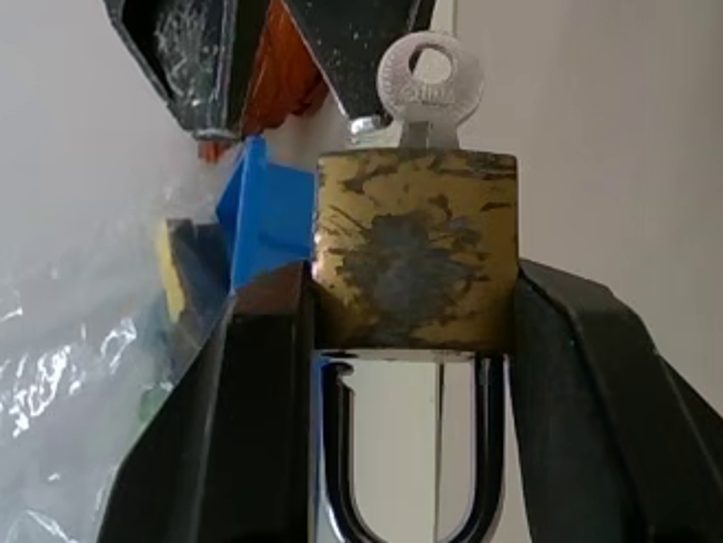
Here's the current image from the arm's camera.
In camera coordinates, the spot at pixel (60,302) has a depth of 54.1 cm.
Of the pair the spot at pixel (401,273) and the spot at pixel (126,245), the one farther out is the spot at pixel (126,245).
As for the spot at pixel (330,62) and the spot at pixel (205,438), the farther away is the spot at pixel (330,62).
